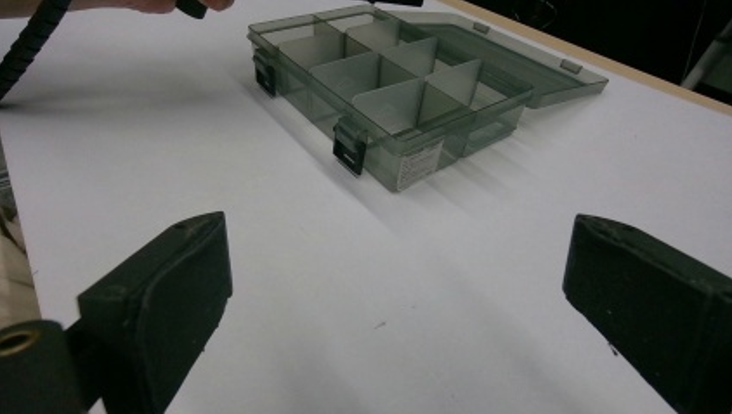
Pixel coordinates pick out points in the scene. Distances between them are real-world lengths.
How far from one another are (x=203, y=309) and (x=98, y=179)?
0.205 m

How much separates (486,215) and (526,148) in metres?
0.086

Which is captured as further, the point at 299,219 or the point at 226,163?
the point at 226,163

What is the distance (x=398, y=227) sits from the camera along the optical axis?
0.711ft

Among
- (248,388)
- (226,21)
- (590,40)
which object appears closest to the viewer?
(248,388)

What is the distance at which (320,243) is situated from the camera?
0.672ft

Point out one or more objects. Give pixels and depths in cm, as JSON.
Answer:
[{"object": "box", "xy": [389, 94], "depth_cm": 24.7}]

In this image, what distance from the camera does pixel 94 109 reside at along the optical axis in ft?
0.915

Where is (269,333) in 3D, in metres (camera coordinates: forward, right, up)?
(0.167, -0.043, -0.056)

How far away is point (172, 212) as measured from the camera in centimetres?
21.3

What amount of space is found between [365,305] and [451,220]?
0.254ft

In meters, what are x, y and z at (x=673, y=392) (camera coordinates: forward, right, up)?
(0.067, 0.055, -0.033)

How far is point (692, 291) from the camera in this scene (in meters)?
0.062

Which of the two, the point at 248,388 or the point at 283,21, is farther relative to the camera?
the point at 283,21

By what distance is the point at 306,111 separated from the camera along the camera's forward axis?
284mm

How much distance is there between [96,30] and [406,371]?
437 millimetres

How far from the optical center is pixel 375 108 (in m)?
0.247

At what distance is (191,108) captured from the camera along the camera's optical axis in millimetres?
289
